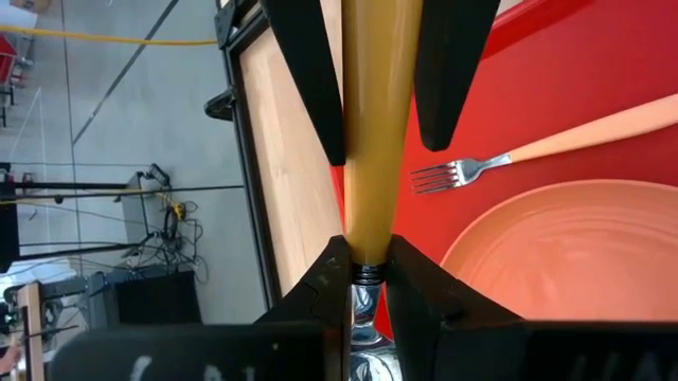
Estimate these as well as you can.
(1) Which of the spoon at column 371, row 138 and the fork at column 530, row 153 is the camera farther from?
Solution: fork
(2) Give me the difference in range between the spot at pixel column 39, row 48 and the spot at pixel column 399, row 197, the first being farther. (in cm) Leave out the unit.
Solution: 509.2
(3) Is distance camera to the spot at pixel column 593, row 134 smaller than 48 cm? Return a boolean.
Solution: true
